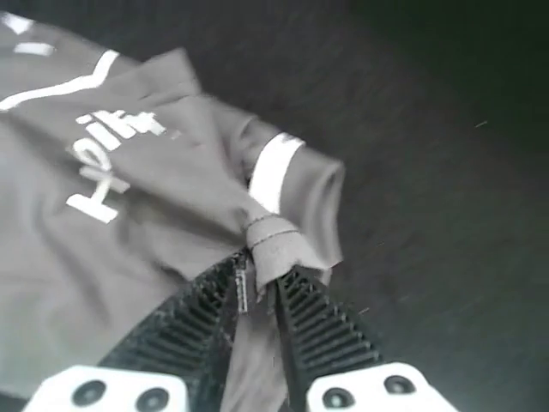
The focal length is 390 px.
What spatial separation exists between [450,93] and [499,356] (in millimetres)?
144

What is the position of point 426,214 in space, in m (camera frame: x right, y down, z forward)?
(0.082, 0.008, 0.206)

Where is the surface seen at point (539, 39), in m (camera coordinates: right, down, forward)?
(0.137, -0.081, 0.198)

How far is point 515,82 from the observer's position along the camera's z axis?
0.657ft

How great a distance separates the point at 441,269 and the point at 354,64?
0.116 metres

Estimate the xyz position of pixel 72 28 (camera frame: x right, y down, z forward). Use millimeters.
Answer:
(-100, -86, 197)

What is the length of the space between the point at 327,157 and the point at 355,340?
12.4 cm

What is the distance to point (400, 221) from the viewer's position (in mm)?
206

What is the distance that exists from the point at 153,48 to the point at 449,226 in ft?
0.585

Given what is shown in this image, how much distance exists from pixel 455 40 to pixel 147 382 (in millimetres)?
205

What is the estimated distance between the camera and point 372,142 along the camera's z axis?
202mm

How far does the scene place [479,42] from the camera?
19.8 cm

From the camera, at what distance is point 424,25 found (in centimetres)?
19.7

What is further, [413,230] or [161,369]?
[413,230]

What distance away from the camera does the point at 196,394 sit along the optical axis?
0.077 m

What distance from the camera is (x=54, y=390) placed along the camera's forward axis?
0.072 meters

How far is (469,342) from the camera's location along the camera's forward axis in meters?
0.212

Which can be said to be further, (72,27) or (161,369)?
(72,27)

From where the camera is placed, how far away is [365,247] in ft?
0.677

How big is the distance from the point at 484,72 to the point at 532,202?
2.89 inches

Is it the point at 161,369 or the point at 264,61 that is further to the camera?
the point at 264,61
